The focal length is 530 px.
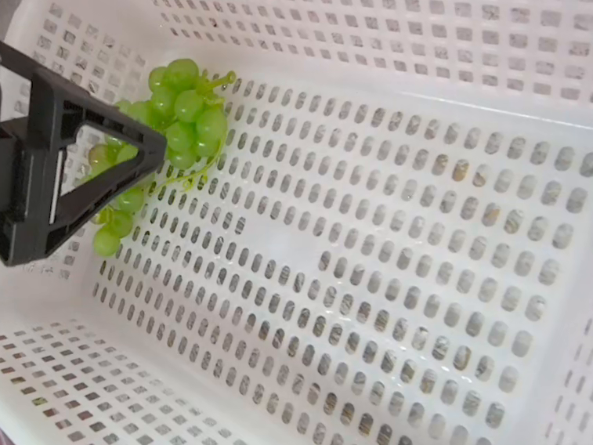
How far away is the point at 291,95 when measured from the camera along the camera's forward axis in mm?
332

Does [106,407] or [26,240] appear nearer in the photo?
[26,240]

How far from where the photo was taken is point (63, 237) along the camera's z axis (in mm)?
199

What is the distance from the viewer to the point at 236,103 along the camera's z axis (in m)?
0.344

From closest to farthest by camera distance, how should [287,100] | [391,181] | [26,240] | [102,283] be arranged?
[26,240] → [391,181] → [287,100] → [102,283]

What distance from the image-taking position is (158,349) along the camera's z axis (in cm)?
34.0

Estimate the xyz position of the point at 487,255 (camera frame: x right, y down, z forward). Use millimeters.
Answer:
(85, 14, 279)

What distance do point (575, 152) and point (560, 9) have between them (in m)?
0.072

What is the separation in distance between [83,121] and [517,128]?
0.205 metres

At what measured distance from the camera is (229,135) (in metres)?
0.345

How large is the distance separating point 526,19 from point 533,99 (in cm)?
4.7

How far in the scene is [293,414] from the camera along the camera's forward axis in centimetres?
30.2

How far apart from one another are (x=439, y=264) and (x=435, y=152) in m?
0.053

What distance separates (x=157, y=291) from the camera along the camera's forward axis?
34.9cm

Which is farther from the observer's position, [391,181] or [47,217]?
[391,181]

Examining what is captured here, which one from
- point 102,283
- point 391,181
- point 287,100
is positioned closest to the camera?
point 391,181

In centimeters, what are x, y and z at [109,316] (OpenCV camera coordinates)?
(-13.5, 6.3, 36.0)

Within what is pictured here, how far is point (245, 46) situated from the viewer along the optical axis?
332mm

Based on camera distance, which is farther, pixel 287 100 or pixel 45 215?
pixel 287 100

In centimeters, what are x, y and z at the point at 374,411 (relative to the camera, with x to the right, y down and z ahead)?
(3.5, 8.9, 28.7)

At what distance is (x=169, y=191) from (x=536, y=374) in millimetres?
223

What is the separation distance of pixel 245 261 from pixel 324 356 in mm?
69

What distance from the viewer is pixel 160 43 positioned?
36.1 centimetres
